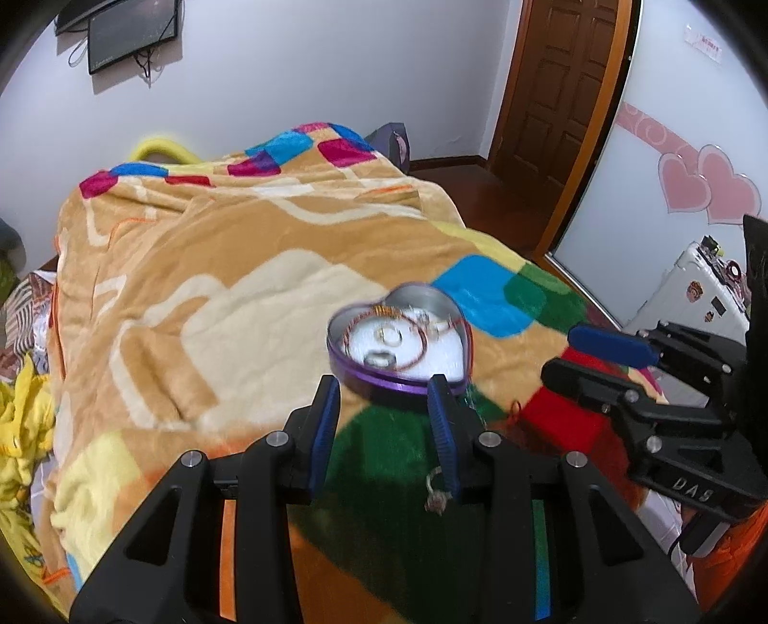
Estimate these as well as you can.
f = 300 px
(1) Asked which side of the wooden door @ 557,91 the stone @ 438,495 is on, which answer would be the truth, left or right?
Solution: left
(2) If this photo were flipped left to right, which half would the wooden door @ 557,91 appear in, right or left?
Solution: left
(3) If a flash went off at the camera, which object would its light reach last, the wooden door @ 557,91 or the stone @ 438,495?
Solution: the wooden door
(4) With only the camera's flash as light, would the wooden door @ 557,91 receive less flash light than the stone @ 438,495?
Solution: yes
